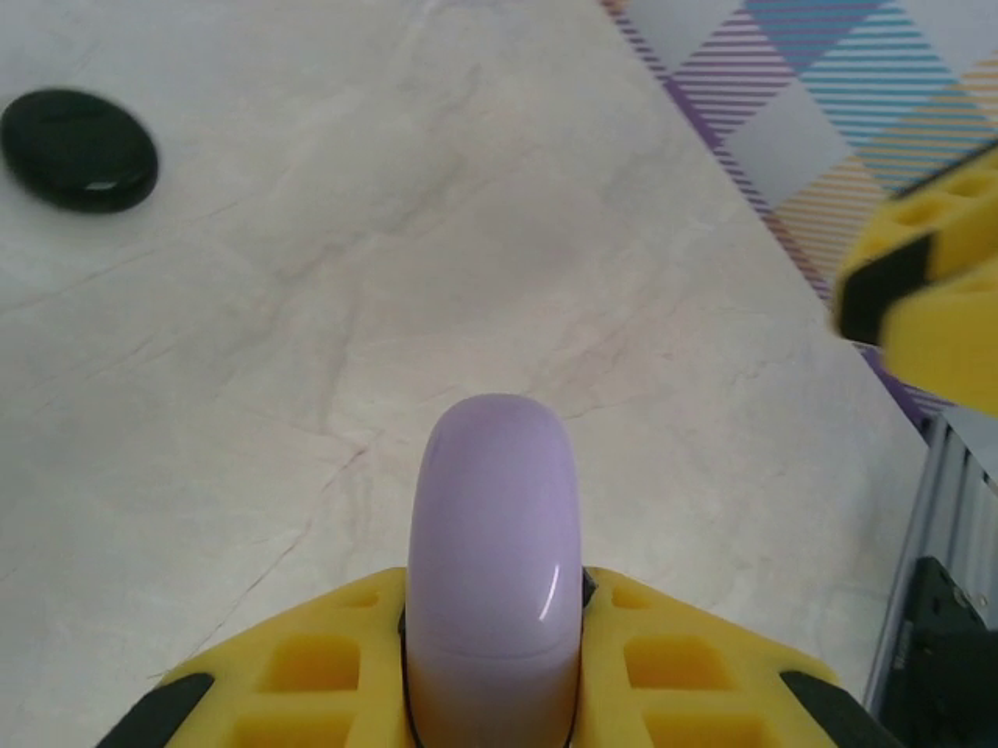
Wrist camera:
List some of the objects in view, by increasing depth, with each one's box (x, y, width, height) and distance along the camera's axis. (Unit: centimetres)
1. black oval object: [0, 89, 159, 124], 21.6 cm
2. colorful patterned cloth: [603, 0, 395, 301], 57.3 cm

